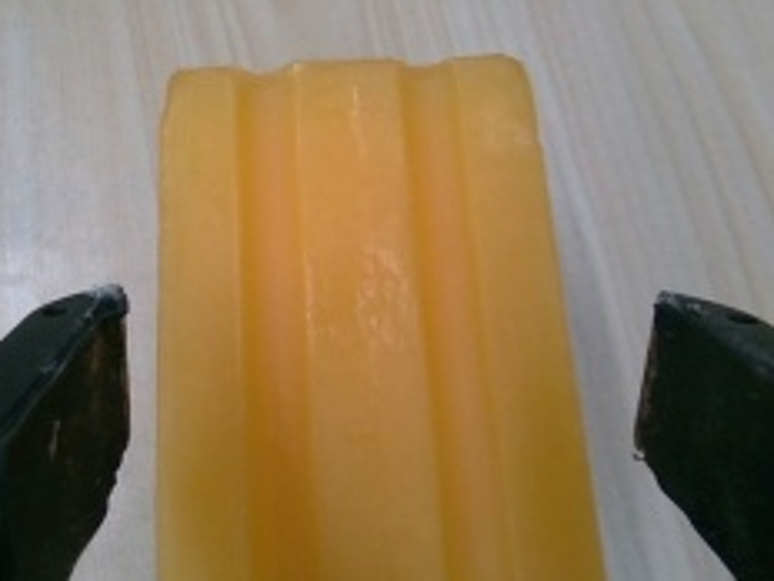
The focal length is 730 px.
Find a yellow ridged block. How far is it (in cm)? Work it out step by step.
Pixel: (378, 525)
Opposite edges: (163, 375), (573, 362)
Apparent size = sqrt((573 - 163)**2 + (375 - 362)**2) = 410 px
Physical size ~ 6.9 cm
Depth = focal length * physical size / apparent size = 730 * 6.9 / 410 = 12.3 cm
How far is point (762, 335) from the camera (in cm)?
8.2
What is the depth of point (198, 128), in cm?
13.7
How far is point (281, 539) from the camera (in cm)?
11.4
